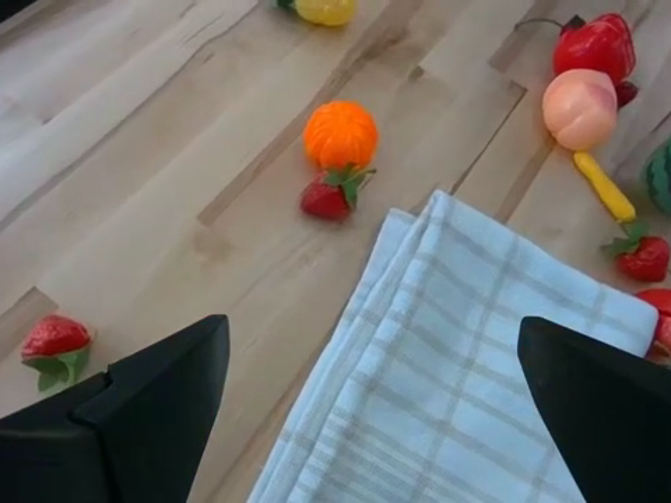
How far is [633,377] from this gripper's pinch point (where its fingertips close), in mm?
53

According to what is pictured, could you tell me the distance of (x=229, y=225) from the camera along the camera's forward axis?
30.9 cm

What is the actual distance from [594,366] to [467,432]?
0.638 feet

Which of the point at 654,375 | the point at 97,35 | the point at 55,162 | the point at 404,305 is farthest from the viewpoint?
the point at 97,35

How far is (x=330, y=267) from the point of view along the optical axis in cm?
30.6

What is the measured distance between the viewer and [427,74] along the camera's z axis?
38.4 centimetres

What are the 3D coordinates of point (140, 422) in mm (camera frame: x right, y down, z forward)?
(-29, 26, 67)

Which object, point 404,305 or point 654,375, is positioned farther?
point 404,305

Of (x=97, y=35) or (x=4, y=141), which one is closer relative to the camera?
(x=4, y=141)

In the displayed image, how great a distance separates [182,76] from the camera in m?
0.353

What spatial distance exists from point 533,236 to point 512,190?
40 mm

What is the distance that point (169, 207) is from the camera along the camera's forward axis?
1.014 feet

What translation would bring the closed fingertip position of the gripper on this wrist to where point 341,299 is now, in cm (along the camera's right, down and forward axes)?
(-0.6, 1.1, 18.9)

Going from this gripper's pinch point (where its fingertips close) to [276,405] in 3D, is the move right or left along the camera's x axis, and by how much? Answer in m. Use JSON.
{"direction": "left", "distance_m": 0.045}

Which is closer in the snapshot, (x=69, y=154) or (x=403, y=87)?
(x=69, y=154)

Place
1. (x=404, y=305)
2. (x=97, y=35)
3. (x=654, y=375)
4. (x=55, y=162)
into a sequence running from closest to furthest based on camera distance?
1. (x=654, y=375)
2. (x=404, y=305)
3. (x=55, y=162)
4. (x=97, y=35)

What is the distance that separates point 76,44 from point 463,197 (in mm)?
324

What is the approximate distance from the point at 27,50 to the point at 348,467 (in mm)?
378

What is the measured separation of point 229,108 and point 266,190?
77mm

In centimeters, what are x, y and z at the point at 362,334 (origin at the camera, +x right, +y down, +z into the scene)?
(1.6, 4.8, 25.9)

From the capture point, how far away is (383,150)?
34.8 cm

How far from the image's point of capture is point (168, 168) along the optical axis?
320mm

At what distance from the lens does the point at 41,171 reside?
0.308 metres

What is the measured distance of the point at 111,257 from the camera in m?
0.291

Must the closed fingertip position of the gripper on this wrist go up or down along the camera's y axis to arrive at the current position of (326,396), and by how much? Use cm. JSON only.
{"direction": "down", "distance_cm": 5.9}

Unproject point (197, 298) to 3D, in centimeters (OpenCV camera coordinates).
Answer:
(-8.8, 3.0, 28.7)

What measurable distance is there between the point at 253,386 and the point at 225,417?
23mm
